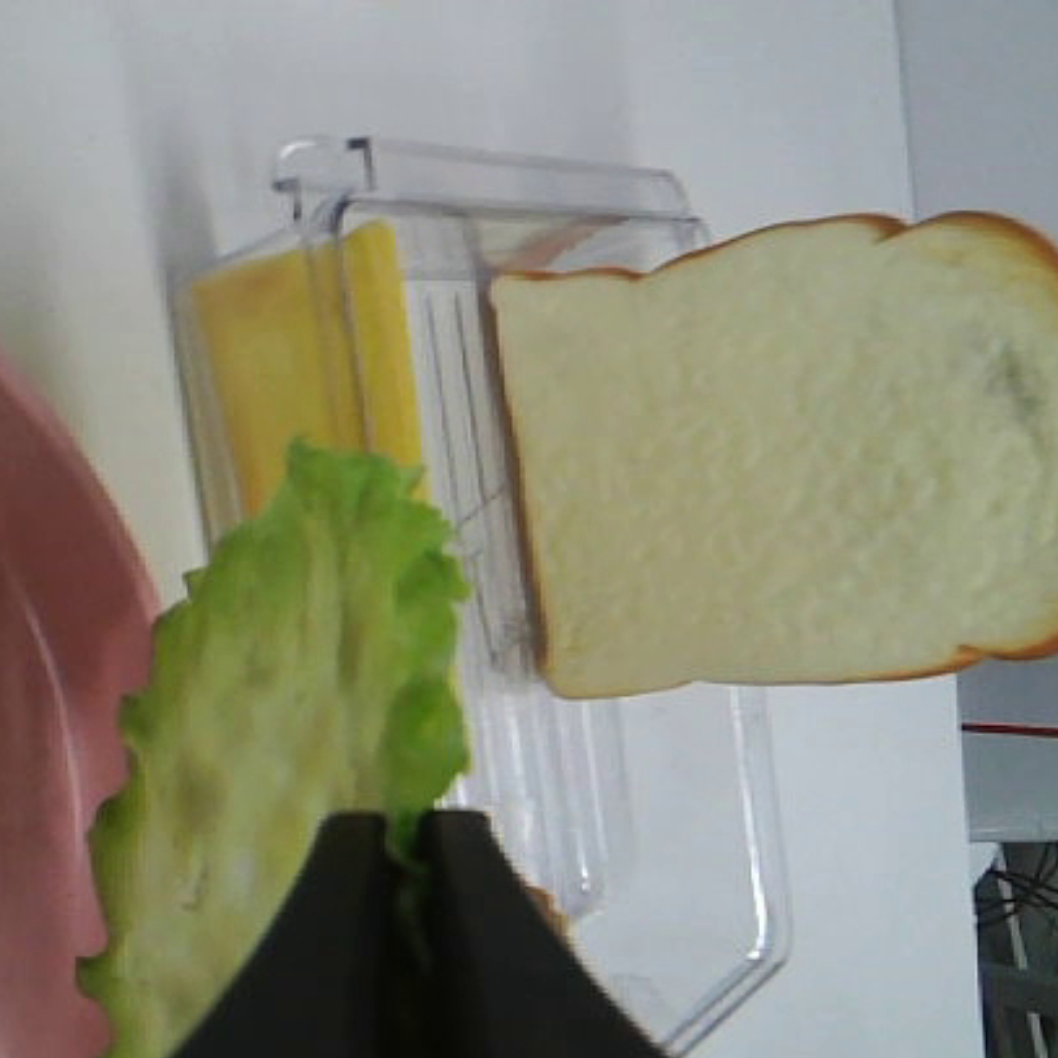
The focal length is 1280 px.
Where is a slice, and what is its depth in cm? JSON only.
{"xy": [825, 448], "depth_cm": 28.2}
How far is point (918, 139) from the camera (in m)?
0.55
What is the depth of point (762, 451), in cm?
28.8
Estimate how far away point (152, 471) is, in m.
0.25
